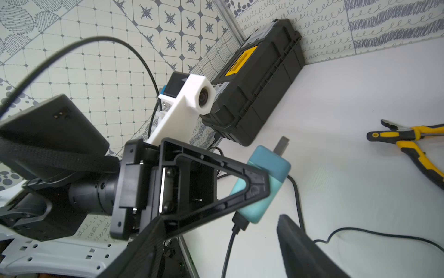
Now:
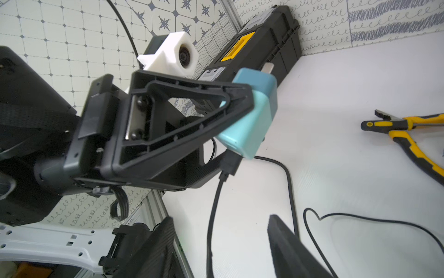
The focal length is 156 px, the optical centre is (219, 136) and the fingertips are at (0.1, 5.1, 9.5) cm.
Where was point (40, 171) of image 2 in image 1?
[74, 194]
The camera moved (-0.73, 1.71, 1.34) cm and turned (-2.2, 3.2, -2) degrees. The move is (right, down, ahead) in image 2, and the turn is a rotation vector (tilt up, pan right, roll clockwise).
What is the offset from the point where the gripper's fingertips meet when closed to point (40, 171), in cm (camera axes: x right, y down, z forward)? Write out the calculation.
Match in image 1: (74, 194)
Lens distortion: small, but non-square pixels can throw off triangulation
Depth ≈ 13.4 cm
Right of the camera ≈ -15.5 cm
Down from the camera ≈ 2.9 cm
Offset = (right, down, depth) - fingertips = (-15.5, 2.9, 13.4) - (0.1, 5.1, 9.5) = (-15.6, -2.2, 3.9) cm
Would the fingertips close on that exact spot? no
